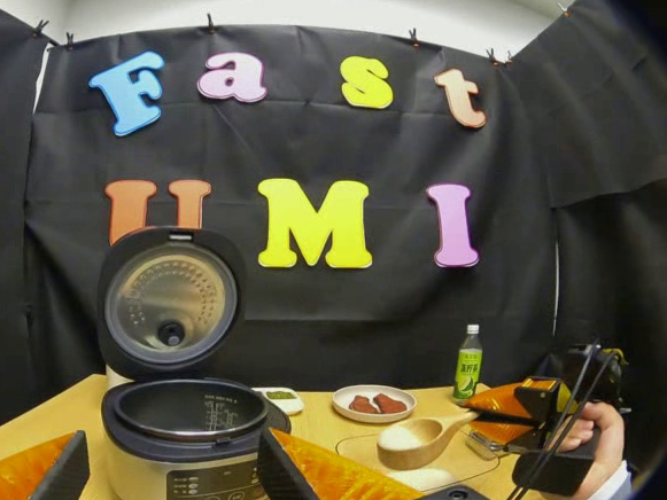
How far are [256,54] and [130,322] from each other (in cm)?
114.1

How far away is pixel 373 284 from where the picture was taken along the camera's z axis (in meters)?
1.15

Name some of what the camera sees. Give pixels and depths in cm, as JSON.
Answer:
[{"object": "rice cooker", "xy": [185, 448], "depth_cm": 29.8}]

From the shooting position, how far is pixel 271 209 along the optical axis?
43.60 inches

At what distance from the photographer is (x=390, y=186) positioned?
121.6 cm

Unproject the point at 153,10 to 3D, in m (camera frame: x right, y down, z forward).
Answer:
(-0.570, -1.132, 1.054)

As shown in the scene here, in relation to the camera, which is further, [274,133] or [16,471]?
[274,133]

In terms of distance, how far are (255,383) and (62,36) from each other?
5.411 ft

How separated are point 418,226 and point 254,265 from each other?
560 mm

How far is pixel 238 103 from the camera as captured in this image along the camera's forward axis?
109.8 centimetres

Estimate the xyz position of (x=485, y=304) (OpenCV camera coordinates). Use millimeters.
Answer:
(546, 189, 1190)

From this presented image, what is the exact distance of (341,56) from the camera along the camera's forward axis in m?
1.21

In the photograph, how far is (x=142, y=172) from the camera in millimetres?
994

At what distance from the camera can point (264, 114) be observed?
1118mm

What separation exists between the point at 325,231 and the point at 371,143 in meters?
0.39

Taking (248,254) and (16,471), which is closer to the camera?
(16,471)

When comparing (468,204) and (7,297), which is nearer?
(7,297)

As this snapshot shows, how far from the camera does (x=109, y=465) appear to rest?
29.5cm
